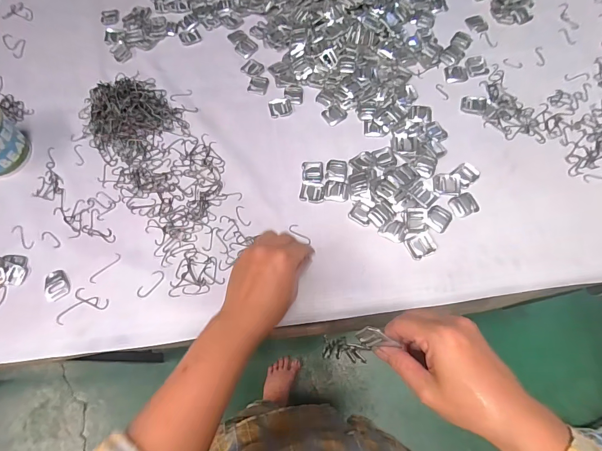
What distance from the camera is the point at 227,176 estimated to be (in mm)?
515

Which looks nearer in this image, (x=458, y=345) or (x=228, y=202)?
(x=458, y=345)

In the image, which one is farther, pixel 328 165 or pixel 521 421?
pixel 328 165

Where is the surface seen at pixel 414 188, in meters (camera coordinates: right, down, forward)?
(0.158, -0.052, 0.503)

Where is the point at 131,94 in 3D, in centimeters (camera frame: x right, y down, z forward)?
(-25.5, -19.8, 51.8)

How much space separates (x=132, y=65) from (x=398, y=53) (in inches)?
17.54

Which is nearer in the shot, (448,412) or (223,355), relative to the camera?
(448,412)

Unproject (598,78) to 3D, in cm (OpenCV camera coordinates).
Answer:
(46.2, -23.0, 57.9)

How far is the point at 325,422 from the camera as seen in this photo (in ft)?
1.41

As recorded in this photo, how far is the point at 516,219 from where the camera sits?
49.6 centimetres

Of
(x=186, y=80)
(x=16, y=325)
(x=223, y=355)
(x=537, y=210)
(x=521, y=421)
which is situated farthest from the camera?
(x=186, y=80)

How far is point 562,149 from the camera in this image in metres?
0.53

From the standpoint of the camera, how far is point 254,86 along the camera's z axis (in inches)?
22.47

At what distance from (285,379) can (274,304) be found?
2.875 feet

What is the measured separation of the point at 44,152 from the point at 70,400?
3.110ft

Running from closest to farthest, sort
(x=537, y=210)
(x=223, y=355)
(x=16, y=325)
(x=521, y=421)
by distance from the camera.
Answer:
1. (x=521, y=421)
2. (x=223, y=355)
3. (x=16, y=325)
4. (x=537, y=210)

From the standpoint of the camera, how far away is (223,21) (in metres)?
0.62

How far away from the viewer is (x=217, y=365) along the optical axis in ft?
1.00

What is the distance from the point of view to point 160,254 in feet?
1.54

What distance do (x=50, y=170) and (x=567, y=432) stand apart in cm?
65.7

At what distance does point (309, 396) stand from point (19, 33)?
1141 mm

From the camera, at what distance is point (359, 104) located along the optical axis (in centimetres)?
55.7

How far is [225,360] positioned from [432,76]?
1.735 ft
